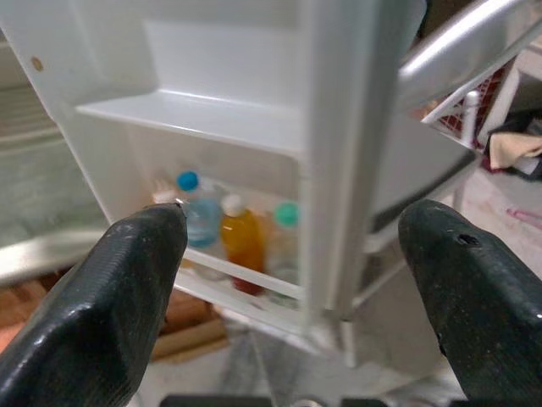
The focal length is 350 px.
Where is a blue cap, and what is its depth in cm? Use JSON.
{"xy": [187, 181], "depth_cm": 49.5}
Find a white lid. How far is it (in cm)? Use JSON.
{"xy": [234, 207], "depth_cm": 48.4}
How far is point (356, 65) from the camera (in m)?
0.28
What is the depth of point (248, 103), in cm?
38.4
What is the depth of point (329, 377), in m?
0.79
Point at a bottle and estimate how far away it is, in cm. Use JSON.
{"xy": [241, 236], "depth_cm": 50.1}
